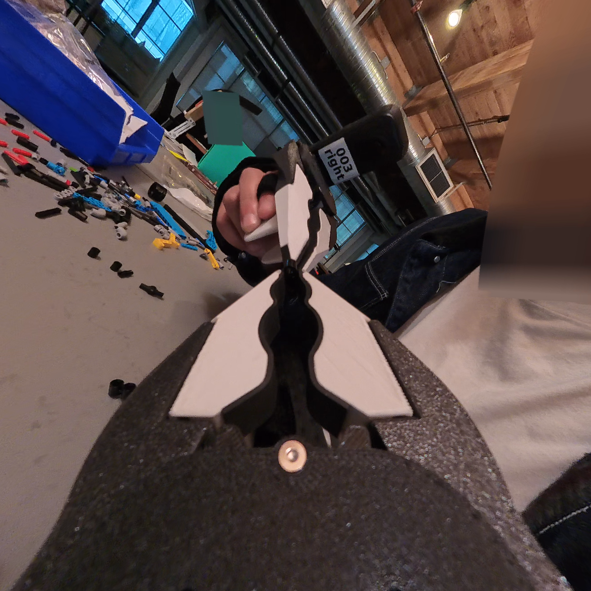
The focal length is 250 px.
Q: The surface at (129, 263) closer than 20 centimeters to the lens?
A: no
Q: What's the camera-distance offset of the surface at (421, 162) beyond the surface at (25, 9)? Use a full sentence.
A: With the surface at (25, 9) set to zero depth, the surface at (421, 162) sits at 306.4 centimeters.
Q: the surface at (46, 145) or the surface at (225, 559) nearer to camera
Use a full sentence.
A: Comparing how far the surface at (46, 145) and the surface at (225, 559) are from the camera, the nearer is the surface at (225, 559).
Q: Estimate the distance between the camera and the surface at (45, 204). Use a full sentence.
A: Seen from the camera, the surface at (45, 204) lies at a depth of 24.8 centimeters.
Q: please estimate depth for the surface at (321, 586)
Use a full sentence.
A: The surface at (321, 586) has a depth from the camera of 3.7 centimeters.
Q: Could you tell me how far apart the surface at (129, 263) and the surface at (321, 586) really are? Use a full sentence.
A: The vector from the surface at (129, 263) to the surface at (321, 586) has a length of 31.6 centimeters.
